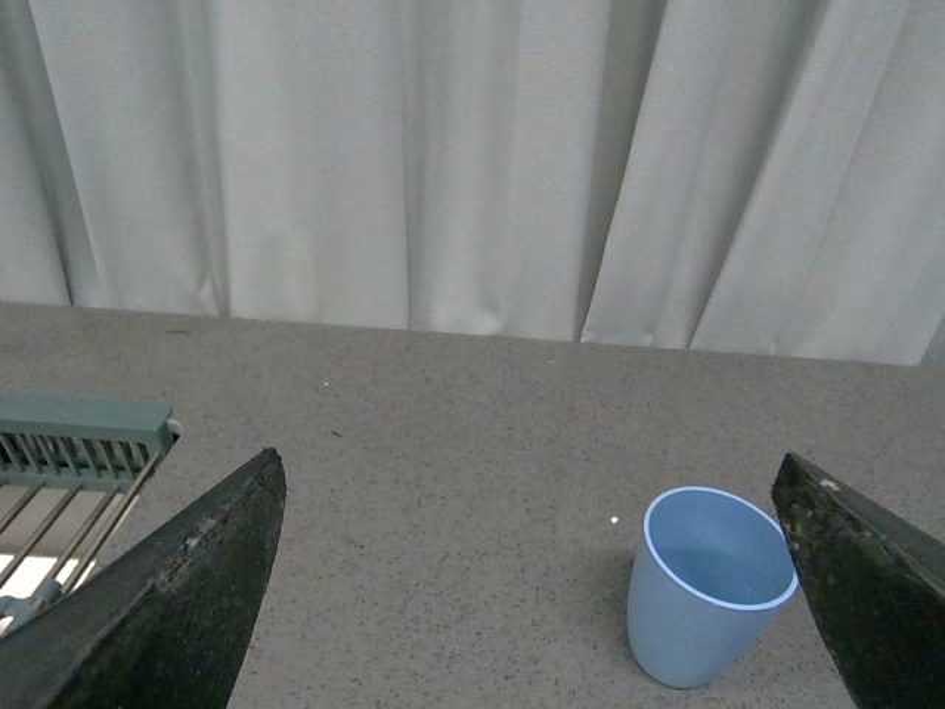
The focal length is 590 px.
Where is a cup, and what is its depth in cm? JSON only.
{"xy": [713, 576], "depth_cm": 35.8}
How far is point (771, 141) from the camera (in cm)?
53.9
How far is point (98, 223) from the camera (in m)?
0.60
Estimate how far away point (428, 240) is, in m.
0.62
